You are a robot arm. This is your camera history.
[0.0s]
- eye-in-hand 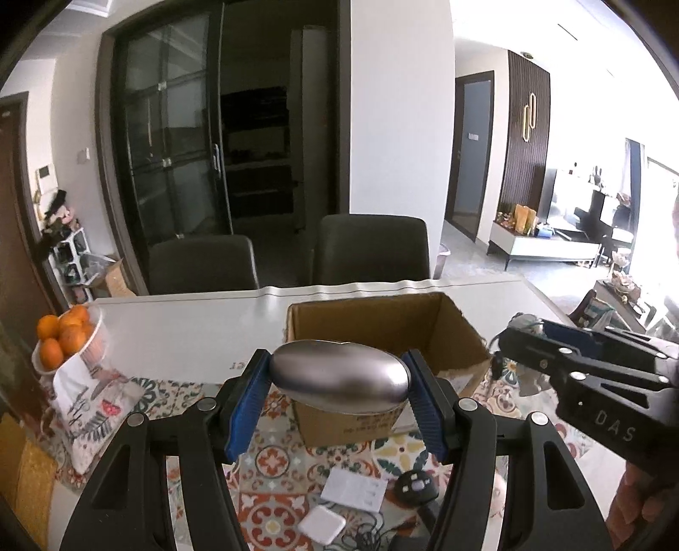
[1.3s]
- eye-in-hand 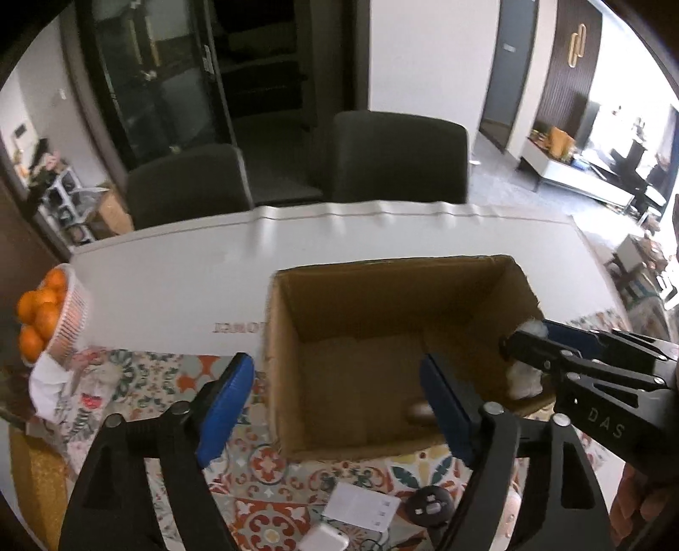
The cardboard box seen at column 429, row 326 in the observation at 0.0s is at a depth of 40.0 centimetres.
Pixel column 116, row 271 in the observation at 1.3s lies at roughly 42.7 centimetres from the camera.
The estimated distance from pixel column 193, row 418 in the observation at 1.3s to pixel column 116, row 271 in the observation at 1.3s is 57.3 centimetres.
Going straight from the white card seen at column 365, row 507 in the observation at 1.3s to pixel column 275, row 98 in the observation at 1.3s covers 336.1 centimetres.
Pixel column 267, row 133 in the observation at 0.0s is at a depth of 267.2 centimetres.
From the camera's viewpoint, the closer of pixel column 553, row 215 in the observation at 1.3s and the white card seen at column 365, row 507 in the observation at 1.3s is the white card seen at column 365, row 507 in the observation at 1.3s.
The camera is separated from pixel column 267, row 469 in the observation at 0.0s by 29.0 centimetres.
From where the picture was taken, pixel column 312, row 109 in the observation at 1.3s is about 121.0 centimetres away.
